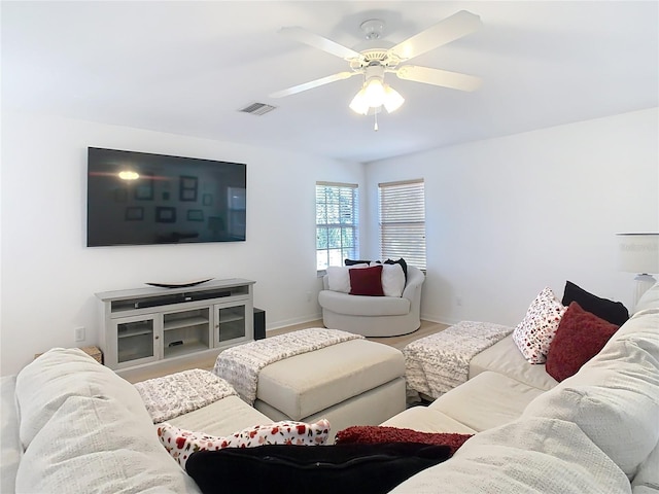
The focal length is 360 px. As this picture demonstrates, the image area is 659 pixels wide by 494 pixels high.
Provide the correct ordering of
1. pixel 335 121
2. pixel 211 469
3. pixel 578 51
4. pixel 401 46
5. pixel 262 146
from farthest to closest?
1. pixel 262 146
2. pixel 335 121
3. pixel 578 51
4. pixel 401 46
5. pixel 211 469

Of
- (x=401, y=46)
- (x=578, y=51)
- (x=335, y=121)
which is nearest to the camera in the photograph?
(x=401, y=46)

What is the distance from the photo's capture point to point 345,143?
4.40 m

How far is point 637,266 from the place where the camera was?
106 inches

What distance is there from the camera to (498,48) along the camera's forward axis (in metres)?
2.13

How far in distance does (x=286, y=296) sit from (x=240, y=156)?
1883 mm

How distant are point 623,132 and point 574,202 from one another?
28.9 inches

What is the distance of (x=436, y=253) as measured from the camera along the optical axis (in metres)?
4.86

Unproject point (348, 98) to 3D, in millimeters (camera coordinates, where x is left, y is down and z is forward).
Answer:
(-154, -1199, 2910)

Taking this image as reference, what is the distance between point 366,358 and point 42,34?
255cm

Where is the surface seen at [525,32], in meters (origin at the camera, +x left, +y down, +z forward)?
(-1.06, -1.16, 1.95)

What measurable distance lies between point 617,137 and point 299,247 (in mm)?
3642

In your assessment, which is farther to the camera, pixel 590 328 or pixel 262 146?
pixel 262 146

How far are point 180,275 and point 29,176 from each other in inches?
62.1

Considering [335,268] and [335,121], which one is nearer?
[335,121]

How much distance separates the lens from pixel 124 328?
327cm

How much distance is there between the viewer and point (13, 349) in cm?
310

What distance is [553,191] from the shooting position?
381cm

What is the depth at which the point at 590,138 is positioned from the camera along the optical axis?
3.55m

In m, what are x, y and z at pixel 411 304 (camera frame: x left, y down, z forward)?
(-1.00, 0.70, 4.40)

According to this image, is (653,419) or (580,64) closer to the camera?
(653,419)

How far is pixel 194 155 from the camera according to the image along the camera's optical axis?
4.03 m

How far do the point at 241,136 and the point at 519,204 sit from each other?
321 cm
